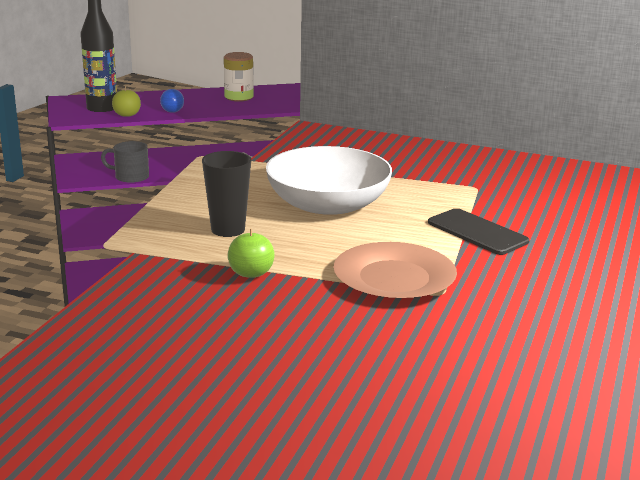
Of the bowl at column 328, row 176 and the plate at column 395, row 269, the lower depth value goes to the plate.
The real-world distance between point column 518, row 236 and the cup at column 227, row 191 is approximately 0.4 m.
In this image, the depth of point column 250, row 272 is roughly 1.3 m.
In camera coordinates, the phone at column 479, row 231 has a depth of 1.5 m.
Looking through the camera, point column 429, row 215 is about 1.6 m away.
